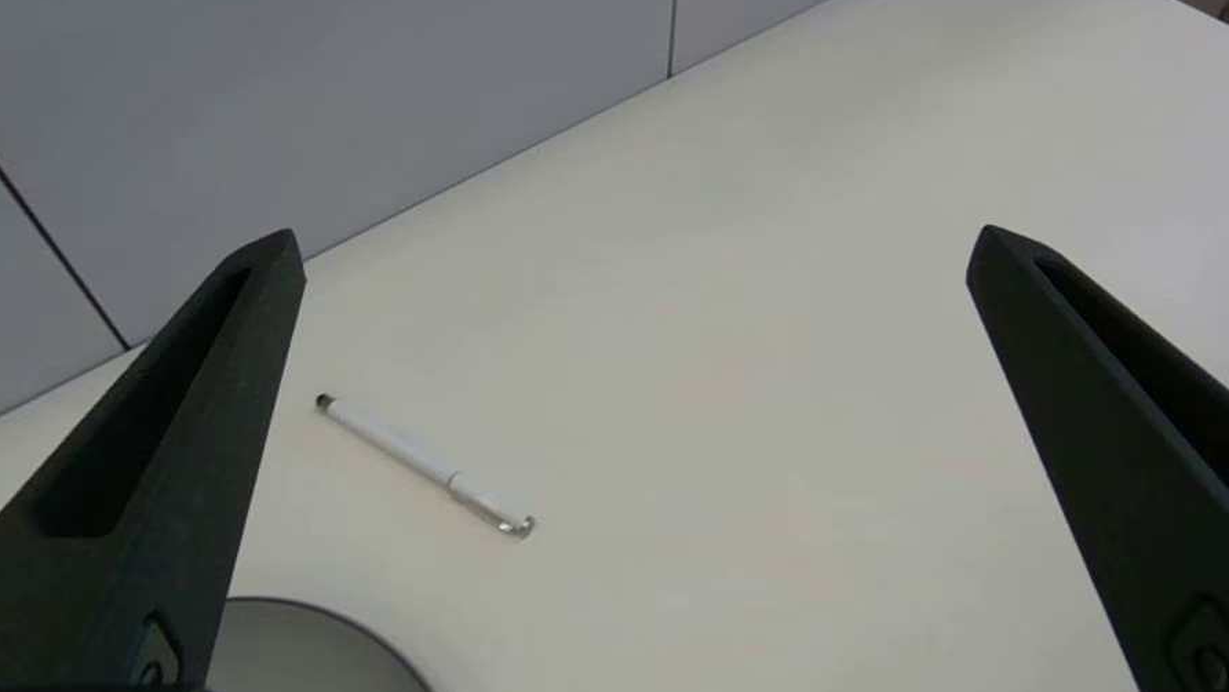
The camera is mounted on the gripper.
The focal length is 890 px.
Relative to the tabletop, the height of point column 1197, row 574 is 34.1cm.
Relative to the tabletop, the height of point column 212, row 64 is 15.7cm.
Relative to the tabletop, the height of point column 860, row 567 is 0.0cm.
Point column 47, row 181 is 13.3cm above the tabletop.
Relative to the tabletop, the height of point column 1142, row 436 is 34.2cm.
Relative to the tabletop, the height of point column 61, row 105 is 16.7cm.
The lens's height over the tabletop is 41.9cm.
